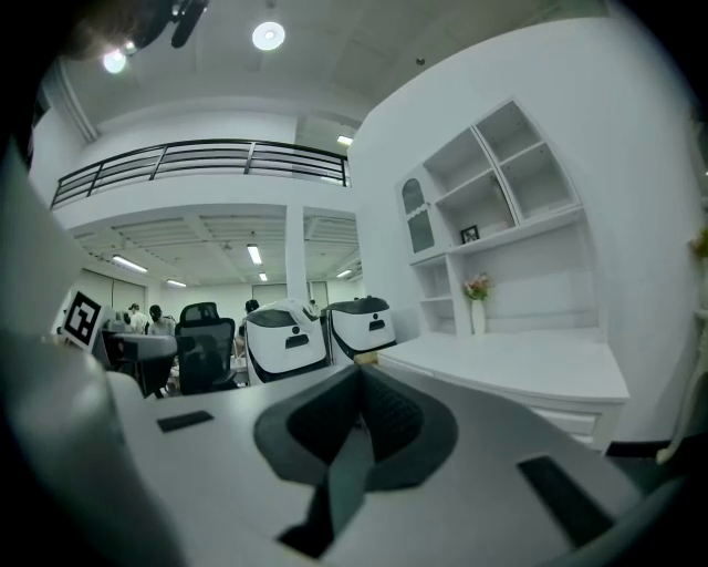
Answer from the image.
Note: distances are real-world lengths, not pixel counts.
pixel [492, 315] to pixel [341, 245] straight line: 359.1 cm
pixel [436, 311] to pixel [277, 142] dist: 334.7 cm
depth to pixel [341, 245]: 402.2 cm
